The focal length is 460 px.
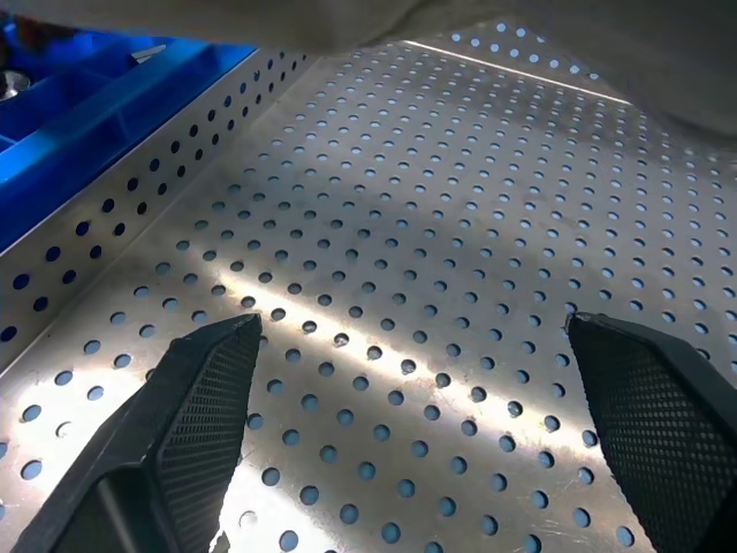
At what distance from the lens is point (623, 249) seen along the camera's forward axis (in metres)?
0.268

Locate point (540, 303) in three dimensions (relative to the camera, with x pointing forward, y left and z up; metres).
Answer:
(0.236, -0.092, -0.015)

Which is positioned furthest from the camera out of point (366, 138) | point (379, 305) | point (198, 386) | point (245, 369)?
point (366, 138)

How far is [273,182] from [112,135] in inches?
3.53

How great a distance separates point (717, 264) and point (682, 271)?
0.027 metres

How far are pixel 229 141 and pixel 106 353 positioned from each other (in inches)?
5.88

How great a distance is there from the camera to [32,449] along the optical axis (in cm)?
16.8

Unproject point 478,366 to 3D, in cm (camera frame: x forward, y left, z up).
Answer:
(20.8, -5.2, -4.2)

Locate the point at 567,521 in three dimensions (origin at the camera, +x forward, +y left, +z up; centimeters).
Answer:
(17.1, -7.7, -9.3)

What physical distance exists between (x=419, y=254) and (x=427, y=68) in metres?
0.199

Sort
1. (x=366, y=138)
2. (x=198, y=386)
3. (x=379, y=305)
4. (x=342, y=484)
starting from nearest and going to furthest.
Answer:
(x=198, y=386)
(x=342, y=484)
(x=379, y=305)
(x=366, y=138)

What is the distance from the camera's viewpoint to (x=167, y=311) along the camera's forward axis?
0.688 feet

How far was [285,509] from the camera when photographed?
0.537ft

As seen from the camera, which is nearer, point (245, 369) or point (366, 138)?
point (245, 369)

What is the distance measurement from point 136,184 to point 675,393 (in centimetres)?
22.7

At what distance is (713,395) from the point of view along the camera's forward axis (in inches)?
2.55

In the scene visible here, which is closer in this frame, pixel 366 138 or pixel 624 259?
pixel 624 259

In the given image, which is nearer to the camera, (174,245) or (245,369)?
(245,369)

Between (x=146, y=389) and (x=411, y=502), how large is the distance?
0.437ft

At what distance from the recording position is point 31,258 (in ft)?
0.593

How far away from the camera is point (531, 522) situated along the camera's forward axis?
0.170m

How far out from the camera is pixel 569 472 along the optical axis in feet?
0.599

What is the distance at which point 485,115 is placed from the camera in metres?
0.342
